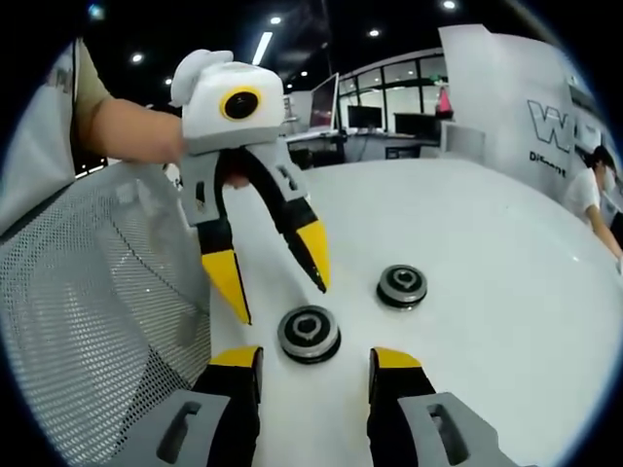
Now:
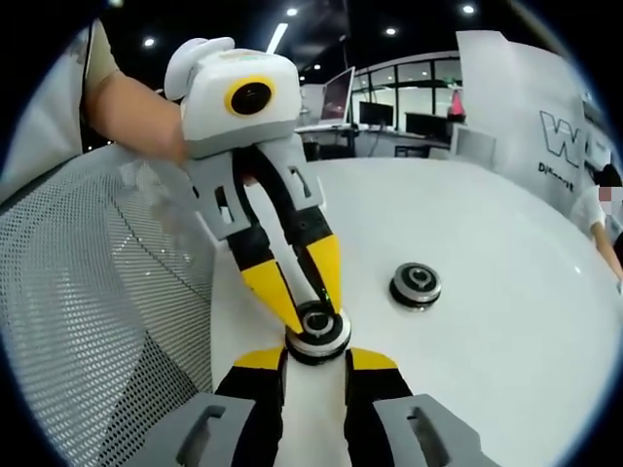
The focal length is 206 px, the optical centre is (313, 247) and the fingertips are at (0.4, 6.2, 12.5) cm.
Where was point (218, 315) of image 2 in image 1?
[217, 327]
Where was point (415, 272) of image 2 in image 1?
[400, 274]
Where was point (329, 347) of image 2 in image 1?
[318, 348]
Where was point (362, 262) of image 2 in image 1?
[350, 266]
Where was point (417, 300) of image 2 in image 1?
[403, 300]
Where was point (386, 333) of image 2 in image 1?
[374, 333]
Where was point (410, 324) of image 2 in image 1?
[398, 324]
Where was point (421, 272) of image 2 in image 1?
[406, 274]
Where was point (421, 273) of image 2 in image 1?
[406, 275]
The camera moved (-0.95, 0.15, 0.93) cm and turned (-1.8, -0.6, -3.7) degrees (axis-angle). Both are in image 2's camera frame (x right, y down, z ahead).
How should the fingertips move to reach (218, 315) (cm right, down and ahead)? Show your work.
Same point in image 1: (217, 327)
Lens distortion: too large to triangulate
Depth ≈ 15.1 cm
Right of the camera ≈ -7.9 cm
Down from the camera ≈ 5.6 cm
From the fingertips = (right, down, depth) − fingertips = (-7.9, 5.6, 15.1) − (0.4, 6.2, 12.5) = (-8.3, -0.6, 2.6) cm
Between the fingers? no
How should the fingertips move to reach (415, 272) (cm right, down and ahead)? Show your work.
Same point in image 1: (400, 274)
Lens distortion: too large to triangulate
Depth ≈ 15.4 cm
Right of the camera ≈ 8.3 cm
Down from the camera ≈ 2.1 cm
From the fingertips = (right, down, depth) − fingertips = (8.3, 2.1, 15.4) − (0.4, 6.2, 12.5) = (7.9, -4.1, 2.9) cm
Between the fingers? no
